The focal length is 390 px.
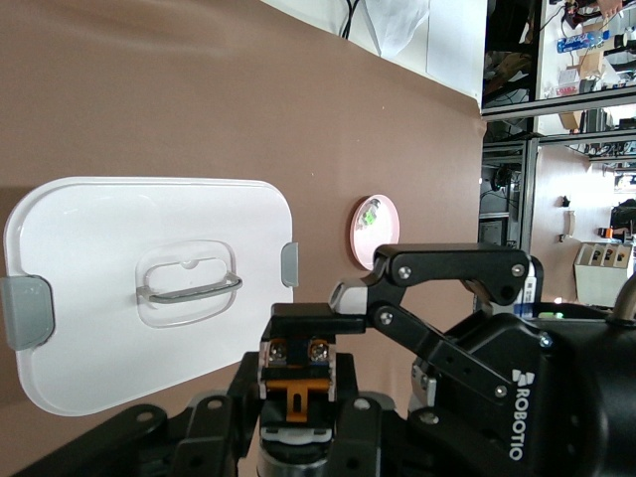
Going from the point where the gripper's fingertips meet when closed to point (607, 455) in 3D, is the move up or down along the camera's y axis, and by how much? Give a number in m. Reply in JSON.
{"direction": "down", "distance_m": 0.019}

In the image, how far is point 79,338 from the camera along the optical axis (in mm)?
367

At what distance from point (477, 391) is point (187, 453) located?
0.109 meters

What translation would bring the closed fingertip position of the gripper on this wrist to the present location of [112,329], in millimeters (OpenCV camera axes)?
(-202, 26, 225)

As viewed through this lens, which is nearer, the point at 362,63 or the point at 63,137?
the point at 63,137

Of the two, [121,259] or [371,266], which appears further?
[371,266]

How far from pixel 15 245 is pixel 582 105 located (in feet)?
4.797

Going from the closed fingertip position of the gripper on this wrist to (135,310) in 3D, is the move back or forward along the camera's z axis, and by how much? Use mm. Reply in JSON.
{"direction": "forward", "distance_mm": 240}

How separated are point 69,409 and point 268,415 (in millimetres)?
349

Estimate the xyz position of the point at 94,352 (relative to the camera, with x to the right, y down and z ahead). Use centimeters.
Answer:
(-22.4, 10.9, 37.9)

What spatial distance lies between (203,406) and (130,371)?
0.346 m

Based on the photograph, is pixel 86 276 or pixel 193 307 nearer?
pixel 86 276

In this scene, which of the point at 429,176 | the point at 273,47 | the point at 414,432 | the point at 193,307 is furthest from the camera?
the point at 429,176

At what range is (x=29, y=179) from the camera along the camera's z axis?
453 mm

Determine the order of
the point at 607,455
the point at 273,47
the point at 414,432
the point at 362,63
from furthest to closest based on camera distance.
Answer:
the point at 362,63, the point at 273,47, the point at 607,455, the point at 414,432

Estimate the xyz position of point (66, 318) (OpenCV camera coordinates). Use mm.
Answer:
(-240, 71, 358)

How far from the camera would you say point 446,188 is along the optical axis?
3.955 ft

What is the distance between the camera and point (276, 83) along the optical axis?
698 millimetres

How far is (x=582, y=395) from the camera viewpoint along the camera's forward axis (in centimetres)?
14.3

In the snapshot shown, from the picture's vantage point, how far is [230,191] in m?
0.478

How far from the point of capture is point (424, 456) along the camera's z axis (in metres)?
0.104

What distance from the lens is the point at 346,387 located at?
132mm

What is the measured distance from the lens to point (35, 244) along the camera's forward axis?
0.338 metres

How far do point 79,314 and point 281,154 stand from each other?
1.485 ft

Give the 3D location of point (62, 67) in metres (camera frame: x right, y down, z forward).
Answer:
(-0.316, -0.215, 0.466)

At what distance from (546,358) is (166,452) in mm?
143

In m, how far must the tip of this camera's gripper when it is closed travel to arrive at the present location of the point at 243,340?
0.369
